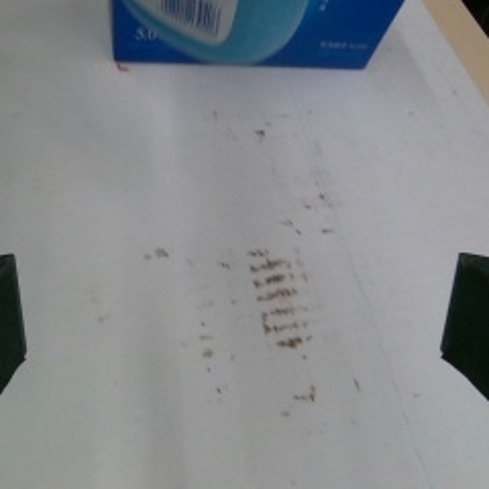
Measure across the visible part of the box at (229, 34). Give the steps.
Real size ≈ 24.4 cm
Edges: (113, 34), (384, 34)
Size in pixels = 384 − 113 = 271 px
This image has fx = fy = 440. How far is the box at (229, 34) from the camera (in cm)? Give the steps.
Distance from the camera = focal length × real size / size in pixels = 440 × 24.4 / 271 = 39.6 cm
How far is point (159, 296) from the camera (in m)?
0.29
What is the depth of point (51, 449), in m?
0.24
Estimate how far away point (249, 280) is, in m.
0.30
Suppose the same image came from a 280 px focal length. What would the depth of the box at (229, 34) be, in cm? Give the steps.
Distance from the camera = focal length × real size / size in pixels = 280 × 24.4 / 271 = 25.2 cm
